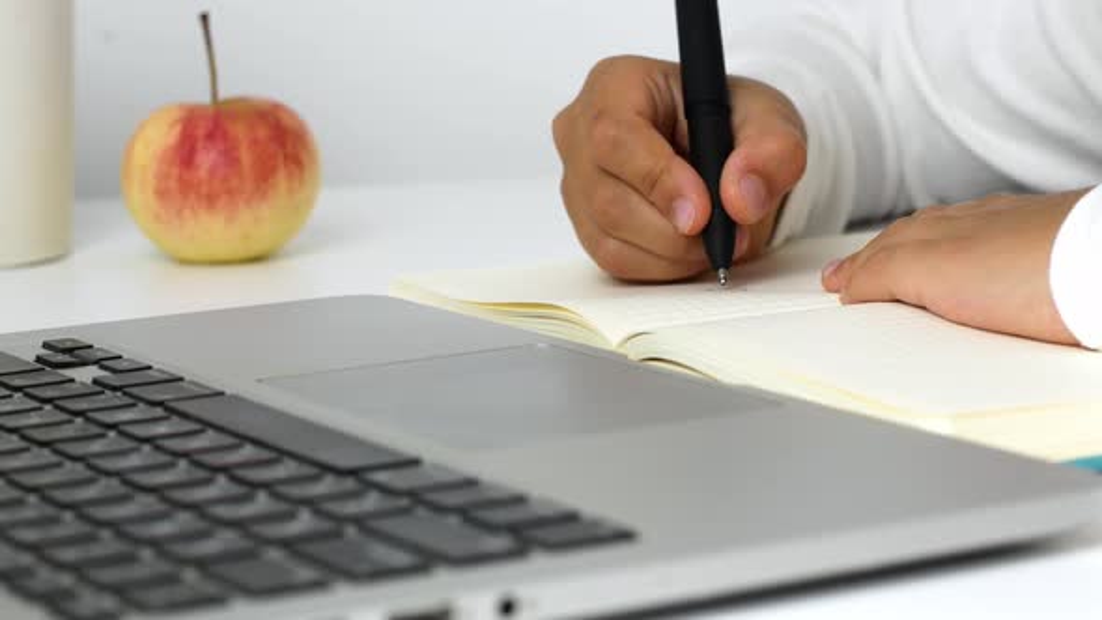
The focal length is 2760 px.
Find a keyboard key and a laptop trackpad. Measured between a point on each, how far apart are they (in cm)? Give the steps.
Keyboard key: at (290, 434), depth ~ 65.8 cm
Laptop trackpad: at (512, 394), depth ~ 70.7 cm
Gap in the image plane ~ 5.3 cm
Depth gap = 70.7 - 65.8 = 4.9 cm
Straight-line distance = sqrt(gap in the image plane**2 + depth gap**2) = sqrt(5.3**2 + 4.9**2) = 7.2 cm
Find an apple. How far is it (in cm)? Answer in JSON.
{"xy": [221, 176], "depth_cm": 106.1}
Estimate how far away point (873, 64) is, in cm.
113.0
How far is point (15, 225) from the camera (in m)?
1.066
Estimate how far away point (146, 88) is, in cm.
127.6
